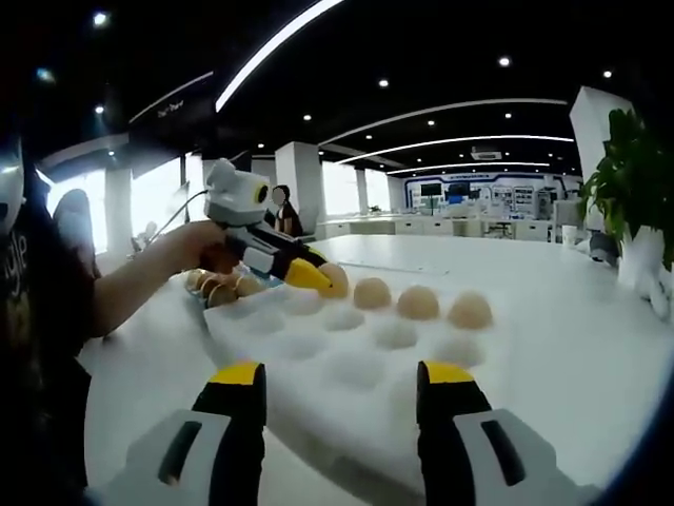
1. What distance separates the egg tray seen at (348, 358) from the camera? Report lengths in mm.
147 mm
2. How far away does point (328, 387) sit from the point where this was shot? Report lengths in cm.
12.0 cm
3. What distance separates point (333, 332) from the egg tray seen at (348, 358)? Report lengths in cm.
4.1 cm
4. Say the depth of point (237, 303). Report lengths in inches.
10.2 in
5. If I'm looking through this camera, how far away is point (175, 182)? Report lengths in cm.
341.7 cm
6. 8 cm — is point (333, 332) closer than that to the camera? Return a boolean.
false
